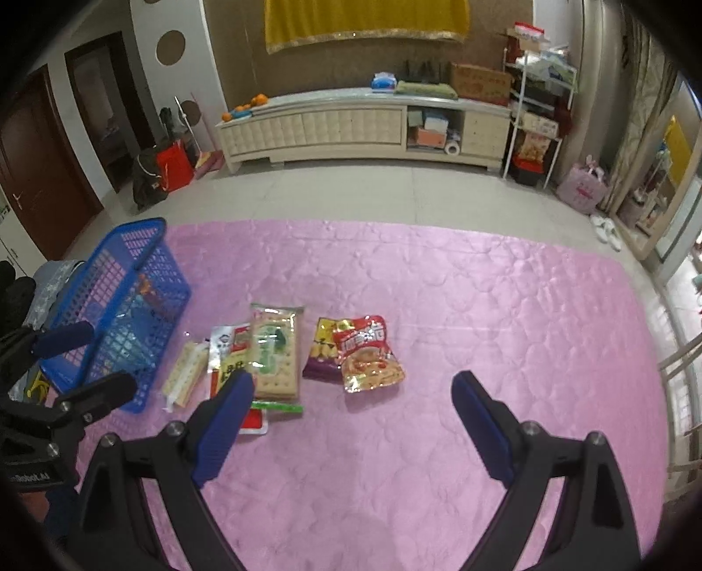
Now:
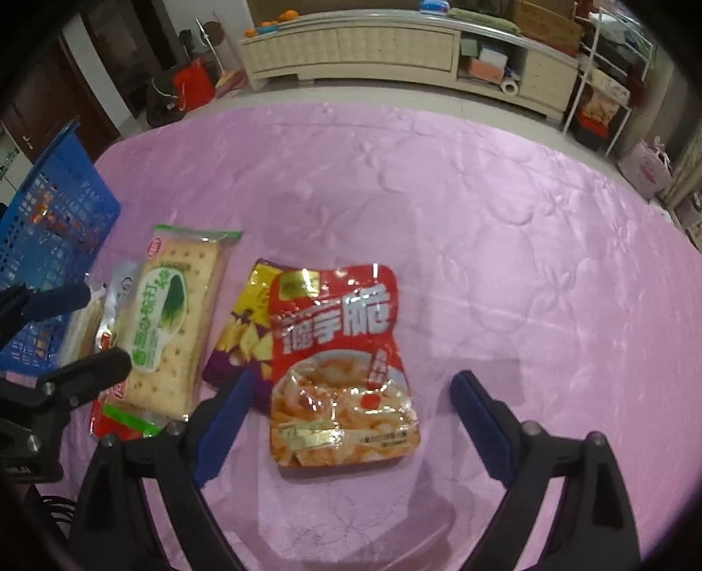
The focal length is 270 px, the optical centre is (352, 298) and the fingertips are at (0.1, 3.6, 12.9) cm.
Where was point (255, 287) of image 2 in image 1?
[323, 329]
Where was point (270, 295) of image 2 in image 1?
[333, 331]
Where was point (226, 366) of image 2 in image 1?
[318, 363]
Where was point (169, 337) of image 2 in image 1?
[281, 358]
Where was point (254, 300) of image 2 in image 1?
[324, 334]
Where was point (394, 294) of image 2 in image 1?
[384, 326]
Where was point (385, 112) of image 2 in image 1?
[363, 227]
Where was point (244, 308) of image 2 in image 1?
[320, 338]
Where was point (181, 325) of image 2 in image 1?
[287, 351]
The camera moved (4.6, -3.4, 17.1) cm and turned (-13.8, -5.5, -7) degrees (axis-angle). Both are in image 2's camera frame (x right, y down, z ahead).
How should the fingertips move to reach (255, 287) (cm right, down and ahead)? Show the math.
Same point in image 1: (323, 329)
Lens distortion: small
Corrected for the turn = (323, 329) rotated by (13.8, 5.5, 7) degrees = (349, 262)
Parallax in x = 349 - 255 = 94 px
Pixels from centre = 349 - 352 = -3 px
Depth = (focal length * move right - pixels from centre * move ahead) / parallax = (270 * 4.6 - (-3) * 17.1) / 94 = (1242 - (-51.3)) / 94 = 1293.3 / 94 = 13.8 cm
Right of the camera: about -5.2 cm
Down from the camera: about -0.6 cm
Offset = (right, down, depth) - fingertips = (-5.2, -0.6, 13.8) - (0.1, 3.6, 12.9) = (-5.3, -4.2, 0.9) cm
If I closed now, would that point be between the fingertips? no
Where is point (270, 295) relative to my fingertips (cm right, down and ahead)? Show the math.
Same point in image 1: (333, 331)
Lens distortion: small
Corrected for the turn = (333, 331) rotated by (13.8, 5.5, 7) degrees = (359, 265)
Parallax in x = 359 - 270 = 89 px
Pixels from centre = 359 - 352 = 7 px
Depth = (focal length * move right - pixels from centre * move ahead) / parallax = (270 * 4.6 - 7 * 17.1) / 89 = (1242 - 119.7) / 89 = 1122.3 / 89 = 12.6 cm
Right of the camera = (x - centre x) * depth / focal length = (270 - 352) * 12.6 / 270 = -3.8 cm
Down from the camera = (y - centre y) * depth / focal length = (295 - 298) * 12.6 / 270 = -0.1 cm
Offset = (right, down, depth) - fingertips = (-3.8, -0.1, 12.6) - (0.1, 3.6, 12.9) = (-3.9, -3.7, -0.3) cm
If I closed now, would that point be between the fingertips? no
